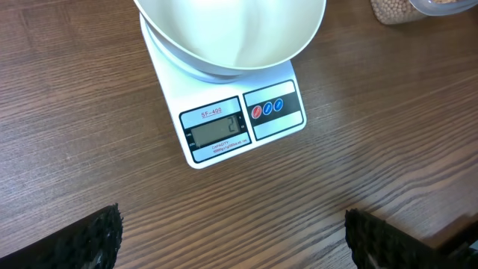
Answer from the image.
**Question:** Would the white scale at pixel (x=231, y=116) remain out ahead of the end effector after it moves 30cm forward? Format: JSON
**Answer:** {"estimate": false}

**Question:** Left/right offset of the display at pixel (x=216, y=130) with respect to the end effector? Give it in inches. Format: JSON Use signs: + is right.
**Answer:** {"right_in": -0.9}

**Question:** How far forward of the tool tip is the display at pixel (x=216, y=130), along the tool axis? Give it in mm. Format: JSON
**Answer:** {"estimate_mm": 163}

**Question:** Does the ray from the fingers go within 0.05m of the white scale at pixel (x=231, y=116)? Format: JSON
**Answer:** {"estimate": true}

